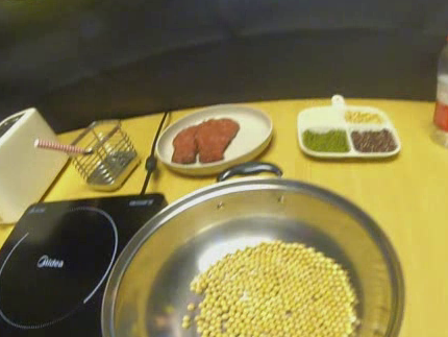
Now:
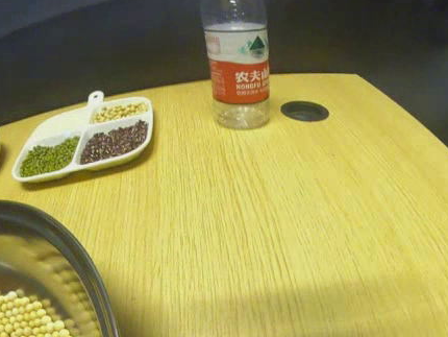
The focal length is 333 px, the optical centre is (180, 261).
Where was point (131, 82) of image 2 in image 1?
[354, 92]
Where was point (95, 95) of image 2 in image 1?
[336, 98]
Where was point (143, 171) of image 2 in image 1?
[400, 166]
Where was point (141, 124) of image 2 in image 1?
[386, 131]
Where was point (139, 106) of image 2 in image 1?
[376, 116]
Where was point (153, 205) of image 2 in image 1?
[415, 189]
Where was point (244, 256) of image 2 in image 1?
out of view
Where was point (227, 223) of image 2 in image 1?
out of view
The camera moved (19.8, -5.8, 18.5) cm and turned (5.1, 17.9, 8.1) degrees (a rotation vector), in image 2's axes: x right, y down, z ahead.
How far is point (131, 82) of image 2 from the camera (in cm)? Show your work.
In image 1: (354, 92)
Lens distortion: too large to triangulate
Estimated depth ≈ 42.8 cm
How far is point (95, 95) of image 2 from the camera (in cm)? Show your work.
In image 1: (336, 98)
Lens distortion: too large to triangulate
Estimated depth ≈ 42.6 cm
